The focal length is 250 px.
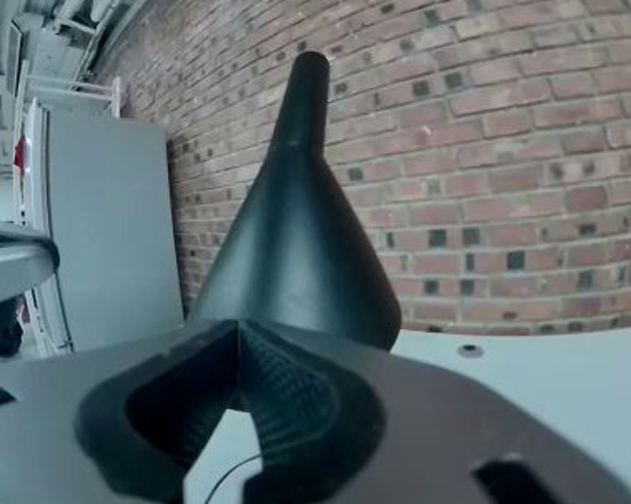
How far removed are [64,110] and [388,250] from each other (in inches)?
43.30

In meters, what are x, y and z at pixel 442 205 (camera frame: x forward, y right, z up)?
(0.586, 0.298, 0.097)

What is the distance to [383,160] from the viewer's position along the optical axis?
0.61 meters

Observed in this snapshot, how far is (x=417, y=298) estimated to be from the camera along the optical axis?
66.5cm

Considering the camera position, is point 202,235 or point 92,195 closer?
point 92,195

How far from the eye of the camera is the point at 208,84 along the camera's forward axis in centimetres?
77.5

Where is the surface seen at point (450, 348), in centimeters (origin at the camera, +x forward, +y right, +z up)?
(64.9, 34.7, -25.1)

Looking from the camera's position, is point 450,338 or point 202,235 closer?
point 450,338

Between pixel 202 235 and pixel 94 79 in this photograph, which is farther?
pixel 94 79

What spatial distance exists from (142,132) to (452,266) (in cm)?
112.3

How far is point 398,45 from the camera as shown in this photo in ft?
1.67

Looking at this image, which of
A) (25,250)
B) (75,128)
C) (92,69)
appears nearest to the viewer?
(25,250)

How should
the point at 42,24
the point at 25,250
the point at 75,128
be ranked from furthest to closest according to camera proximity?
the point at 42,24
the point at 75,128
the point at 25,250

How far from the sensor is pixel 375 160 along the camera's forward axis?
2.040 ft

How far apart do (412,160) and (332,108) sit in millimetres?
252

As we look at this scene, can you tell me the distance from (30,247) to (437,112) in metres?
0.71

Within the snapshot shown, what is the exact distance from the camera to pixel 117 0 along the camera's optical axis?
0.68 m

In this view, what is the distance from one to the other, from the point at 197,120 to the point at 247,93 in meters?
0.28

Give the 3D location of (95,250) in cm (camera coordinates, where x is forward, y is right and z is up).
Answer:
(66.1, -73.8, -3.4)

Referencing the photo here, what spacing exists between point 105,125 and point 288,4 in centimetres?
78.8

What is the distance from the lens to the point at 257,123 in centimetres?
73.5

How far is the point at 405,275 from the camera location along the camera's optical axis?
665 mm

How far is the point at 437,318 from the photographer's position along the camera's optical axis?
25.74 inches
